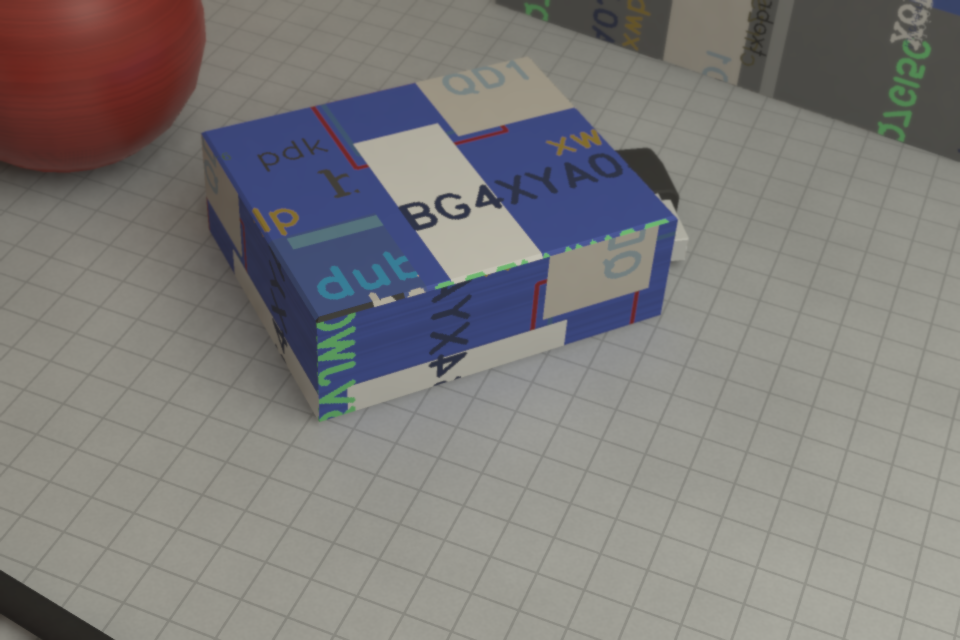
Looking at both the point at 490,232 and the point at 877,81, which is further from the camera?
the point at 877,81

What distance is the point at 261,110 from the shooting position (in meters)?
0.40

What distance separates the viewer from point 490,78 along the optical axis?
360 mm

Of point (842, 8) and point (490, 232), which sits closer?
point (490, 232)

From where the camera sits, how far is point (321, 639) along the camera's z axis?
276 millimetres

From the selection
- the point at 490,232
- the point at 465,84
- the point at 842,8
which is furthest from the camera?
the point at 842,8

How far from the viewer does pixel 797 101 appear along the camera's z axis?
1.342 feet

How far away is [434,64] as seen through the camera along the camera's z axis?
41.7 centimetres

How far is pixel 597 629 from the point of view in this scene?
0.921 feet

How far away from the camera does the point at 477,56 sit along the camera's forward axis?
0.42 m

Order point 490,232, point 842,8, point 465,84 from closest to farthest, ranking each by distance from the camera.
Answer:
point 490,232 → point 465,84 → point 842,8

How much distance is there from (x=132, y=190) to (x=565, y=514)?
0.14 metres

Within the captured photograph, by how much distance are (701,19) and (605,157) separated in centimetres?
8.8

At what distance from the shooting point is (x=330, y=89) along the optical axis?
1.329 feet

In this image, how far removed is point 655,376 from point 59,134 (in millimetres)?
144

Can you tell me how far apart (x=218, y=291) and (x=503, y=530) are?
92mm

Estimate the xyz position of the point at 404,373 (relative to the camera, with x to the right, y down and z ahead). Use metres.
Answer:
(-0.016, 0.011, 0.317)

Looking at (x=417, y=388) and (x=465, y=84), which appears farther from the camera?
(x=465, y=84)

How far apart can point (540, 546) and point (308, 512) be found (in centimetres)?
4.6

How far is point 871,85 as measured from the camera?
395 millimetres

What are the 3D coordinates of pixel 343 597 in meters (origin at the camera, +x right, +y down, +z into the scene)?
(-0.025, 0.052, 0.283)

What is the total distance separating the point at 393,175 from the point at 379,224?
0.02 meters

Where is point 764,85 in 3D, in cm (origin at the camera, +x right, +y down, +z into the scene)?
(7.7, -6.3, 41.1)
